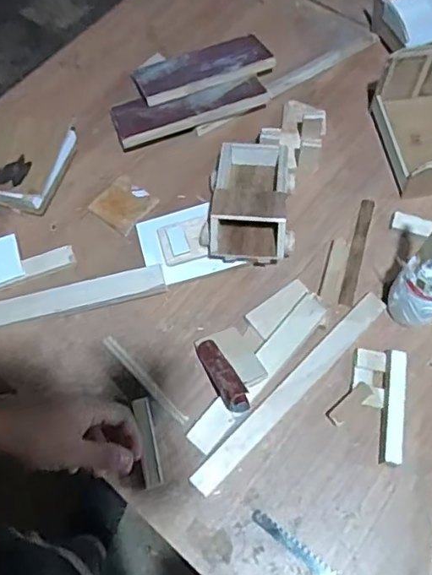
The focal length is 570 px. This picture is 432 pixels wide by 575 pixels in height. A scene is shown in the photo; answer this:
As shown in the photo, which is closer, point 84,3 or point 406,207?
point 406,207

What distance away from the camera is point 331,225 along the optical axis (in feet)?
2.538

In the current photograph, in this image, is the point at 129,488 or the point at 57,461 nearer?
the point at 57,461

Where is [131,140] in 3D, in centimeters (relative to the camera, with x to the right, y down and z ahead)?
(-12.3, -21.3, 80.3)

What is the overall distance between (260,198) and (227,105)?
21.6 centimetres

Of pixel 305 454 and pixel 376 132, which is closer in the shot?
pixel 305 454

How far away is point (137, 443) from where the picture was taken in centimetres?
53.3

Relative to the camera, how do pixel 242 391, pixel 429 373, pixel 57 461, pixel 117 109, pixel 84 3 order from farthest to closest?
1. pixel 84 3
2. pixel 117 109
3. pixel 429 373
4. pixel 242 391
5. pixel 57 461

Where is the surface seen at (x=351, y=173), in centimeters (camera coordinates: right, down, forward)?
(19.5, -16.5, 81.1)

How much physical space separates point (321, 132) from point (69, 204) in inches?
15.01

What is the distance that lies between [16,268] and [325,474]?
45.9 centimetres

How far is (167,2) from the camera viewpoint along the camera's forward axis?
0.971 metres

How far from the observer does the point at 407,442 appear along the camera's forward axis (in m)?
0.663

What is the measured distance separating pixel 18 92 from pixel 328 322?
595 millimetres

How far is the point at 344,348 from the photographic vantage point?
0.698 m

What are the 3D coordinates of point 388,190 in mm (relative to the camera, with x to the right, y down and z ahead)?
(240, -136, 786)

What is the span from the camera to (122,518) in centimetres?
129.3

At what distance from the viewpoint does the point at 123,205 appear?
0.798 meters

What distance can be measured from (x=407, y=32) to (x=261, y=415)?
0.612m

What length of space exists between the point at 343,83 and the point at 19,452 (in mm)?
703

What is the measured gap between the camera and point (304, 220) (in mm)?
780

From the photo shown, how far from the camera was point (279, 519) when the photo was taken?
63.6 cm

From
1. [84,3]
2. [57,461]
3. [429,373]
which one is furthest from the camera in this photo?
[84,3]
